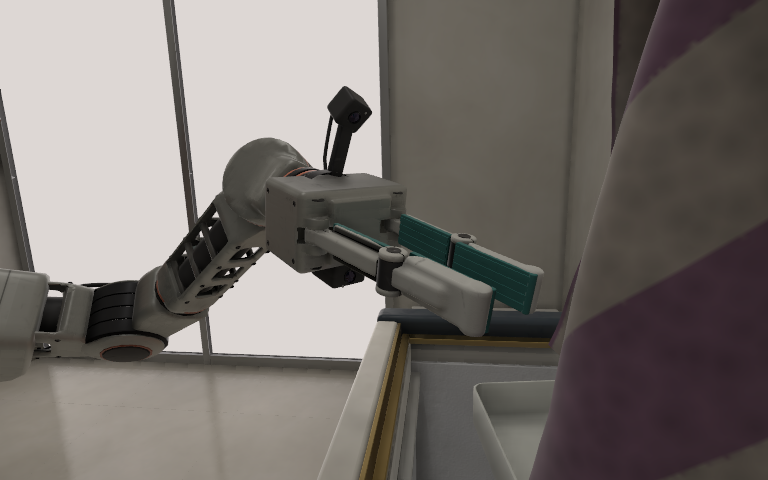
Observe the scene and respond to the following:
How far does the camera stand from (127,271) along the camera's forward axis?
2399mm

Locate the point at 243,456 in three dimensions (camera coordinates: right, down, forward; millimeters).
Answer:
(-561, 864, 1644)

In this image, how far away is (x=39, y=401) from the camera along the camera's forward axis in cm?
207.1

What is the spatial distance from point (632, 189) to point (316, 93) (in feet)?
6.981

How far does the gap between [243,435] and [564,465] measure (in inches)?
76.12

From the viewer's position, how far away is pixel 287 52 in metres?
2.049

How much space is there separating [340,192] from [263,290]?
2141 millimetres

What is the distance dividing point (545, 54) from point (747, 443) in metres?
2.131

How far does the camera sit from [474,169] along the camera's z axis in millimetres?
2047

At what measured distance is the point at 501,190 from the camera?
6.723 ft

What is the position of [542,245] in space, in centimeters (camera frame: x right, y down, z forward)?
(79.8, 2.8, 207.4)

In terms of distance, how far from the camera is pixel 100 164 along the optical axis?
7.524 feet

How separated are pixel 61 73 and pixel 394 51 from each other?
5.923 ft

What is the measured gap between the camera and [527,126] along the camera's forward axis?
6.489 feet

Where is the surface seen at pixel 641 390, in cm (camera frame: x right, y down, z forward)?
(6.8, 4.0, 10.8)

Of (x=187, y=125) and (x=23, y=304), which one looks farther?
(x=187, y=125)

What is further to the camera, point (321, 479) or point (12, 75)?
point (12, 75)

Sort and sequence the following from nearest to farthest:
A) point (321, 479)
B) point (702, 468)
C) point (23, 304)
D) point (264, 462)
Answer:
1. point (702, 468)
2. point (321, 479)
3. point (23, 304)
4. point (264, 462)

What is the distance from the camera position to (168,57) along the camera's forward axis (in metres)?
2.131

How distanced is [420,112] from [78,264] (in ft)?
7.107

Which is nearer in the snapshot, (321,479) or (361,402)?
(321,479)

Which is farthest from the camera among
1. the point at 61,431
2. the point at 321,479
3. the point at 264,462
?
the point at 61,431

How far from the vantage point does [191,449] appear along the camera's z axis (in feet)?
5.551
